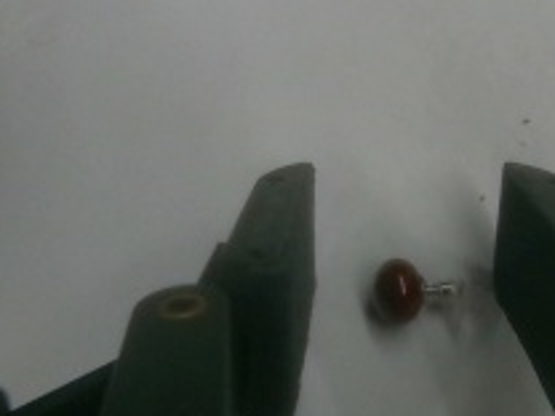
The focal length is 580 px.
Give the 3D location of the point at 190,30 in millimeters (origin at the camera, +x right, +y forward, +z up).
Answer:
(-21, 143, 43)

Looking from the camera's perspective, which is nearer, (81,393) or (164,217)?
(81,393)

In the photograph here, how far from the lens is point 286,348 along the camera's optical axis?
0.072 metres

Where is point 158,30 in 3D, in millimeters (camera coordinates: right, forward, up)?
(-29, 144, 43)

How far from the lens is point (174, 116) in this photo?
132mm

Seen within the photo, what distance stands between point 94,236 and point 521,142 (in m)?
0.090

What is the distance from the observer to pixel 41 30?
0.148m

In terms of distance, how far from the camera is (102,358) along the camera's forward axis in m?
0.112

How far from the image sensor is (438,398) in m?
0.100

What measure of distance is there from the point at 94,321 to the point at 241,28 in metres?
0.074

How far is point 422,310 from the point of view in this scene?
0.351 feet

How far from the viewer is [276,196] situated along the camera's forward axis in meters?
0.086

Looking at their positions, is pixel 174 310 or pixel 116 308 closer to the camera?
pixel 174 310

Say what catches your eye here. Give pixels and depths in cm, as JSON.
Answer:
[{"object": "loose red knob", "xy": [398, 289], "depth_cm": 10.2}]

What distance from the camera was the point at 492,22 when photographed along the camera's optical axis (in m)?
0.133

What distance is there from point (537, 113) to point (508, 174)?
47 mm

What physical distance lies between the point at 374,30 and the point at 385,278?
65 mm

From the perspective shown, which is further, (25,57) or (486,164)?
(25,57)
